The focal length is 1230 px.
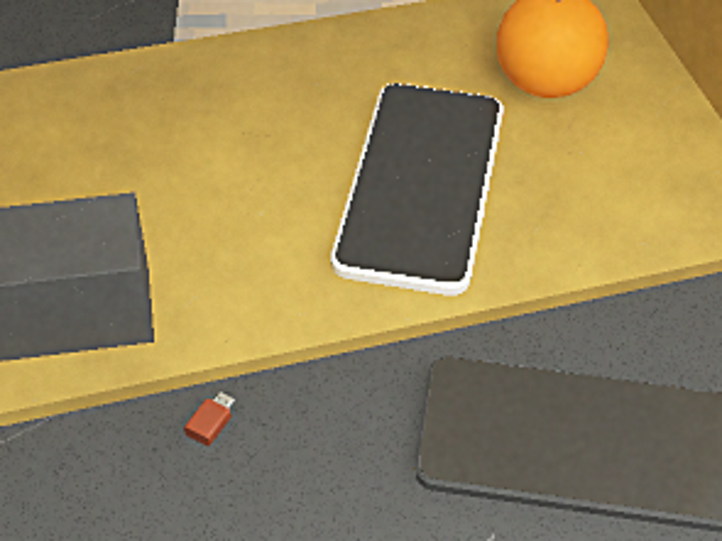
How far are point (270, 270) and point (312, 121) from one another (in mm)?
111

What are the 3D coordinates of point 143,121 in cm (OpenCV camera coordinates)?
(-12.0, -8.2, 67.7)

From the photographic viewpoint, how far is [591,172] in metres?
0.654

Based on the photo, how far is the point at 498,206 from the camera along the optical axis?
637 millimetres

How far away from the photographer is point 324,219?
2.066 feet

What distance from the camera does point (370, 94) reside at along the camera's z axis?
2.276ft

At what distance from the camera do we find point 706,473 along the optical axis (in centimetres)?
53.4

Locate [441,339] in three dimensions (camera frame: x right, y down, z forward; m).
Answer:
(0.039, 0.033, 0.592)

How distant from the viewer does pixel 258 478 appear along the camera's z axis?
0.539 meters

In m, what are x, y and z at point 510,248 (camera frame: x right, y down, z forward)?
(0.075, -0.011, 0.618)

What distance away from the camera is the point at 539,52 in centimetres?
65.5

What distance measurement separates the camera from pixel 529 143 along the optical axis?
2.194 ft

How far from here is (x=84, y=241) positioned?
546 mm
